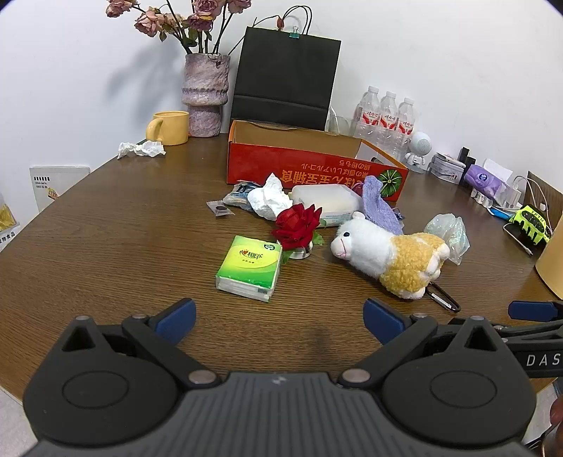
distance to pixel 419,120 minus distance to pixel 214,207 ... 39.3 cm.
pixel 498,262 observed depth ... 35.2 cm.
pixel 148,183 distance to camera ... 39.0 cm.
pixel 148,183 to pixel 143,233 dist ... 15.4 cm.
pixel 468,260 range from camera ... 33.7 cm.
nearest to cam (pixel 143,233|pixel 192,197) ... Pixel 143,233.
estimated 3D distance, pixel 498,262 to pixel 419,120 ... 58.3 cm.
